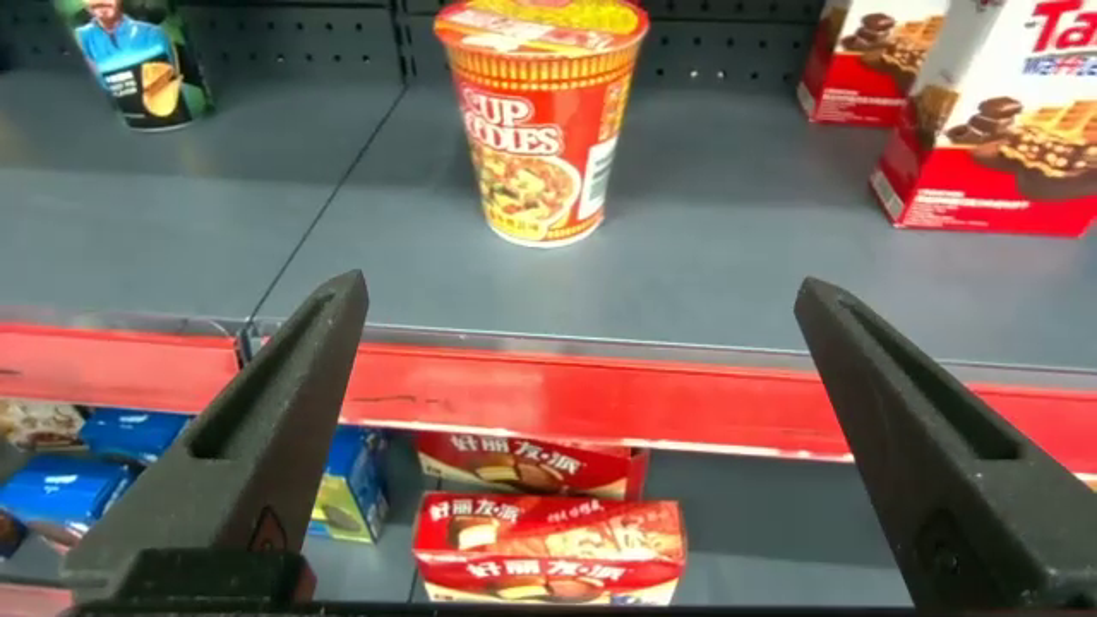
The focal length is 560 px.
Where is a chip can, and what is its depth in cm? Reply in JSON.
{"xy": [139, 62], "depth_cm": 39.0}
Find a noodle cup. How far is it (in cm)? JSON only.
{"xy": [540, 119], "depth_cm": 24.9}
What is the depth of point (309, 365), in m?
0.092
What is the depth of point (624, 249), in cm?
30.1
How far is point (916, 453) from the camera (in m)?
0.084
